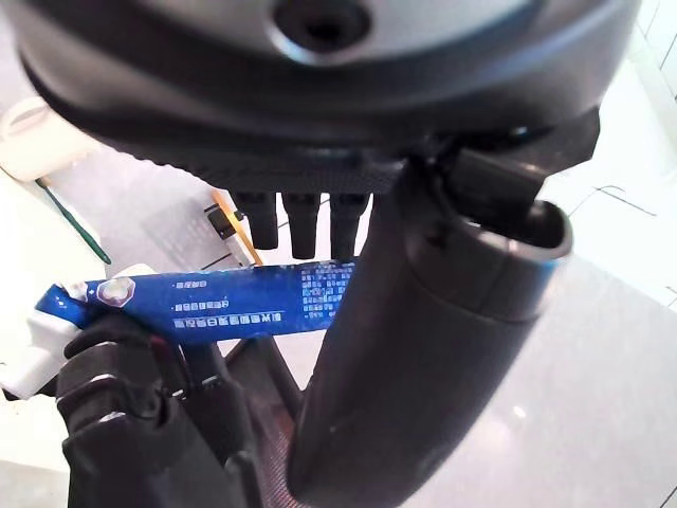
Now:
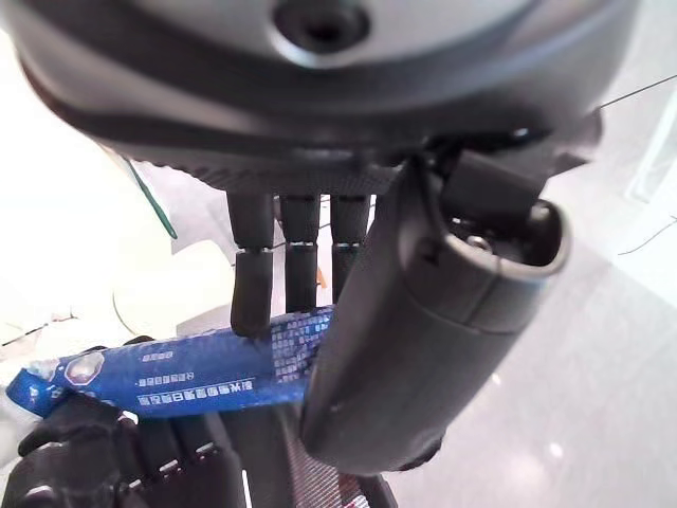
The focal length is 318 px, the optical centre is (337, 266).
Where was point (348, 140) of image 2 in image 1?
on the gripper
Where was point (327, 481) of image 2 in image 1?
hidden
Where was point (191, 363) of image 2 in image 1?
on the gripper
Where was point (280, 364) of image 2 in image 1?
moved
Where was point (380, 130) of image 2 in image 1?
on the gripper
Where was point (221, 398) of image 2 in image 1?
on the gripper
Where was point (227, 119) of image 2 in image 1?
on the gripper
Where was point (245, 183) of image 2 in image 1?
on the gripper
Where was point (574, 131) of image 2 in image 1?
on the gripper
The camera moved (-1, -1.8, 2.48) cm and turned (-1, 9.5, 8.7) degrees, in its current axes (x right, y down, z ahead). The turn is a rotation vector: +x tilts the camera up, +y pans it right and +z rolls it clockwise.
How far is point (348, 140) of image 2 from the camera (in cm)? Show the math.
In image 1: it moves with the camera, so can't triangulate
Depth by eye ~ 5.1 cm
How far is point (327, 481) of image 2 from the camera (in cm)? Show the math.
In image 1: hidden, so can't triangulate
Depth by eye ~ 46.6 cm
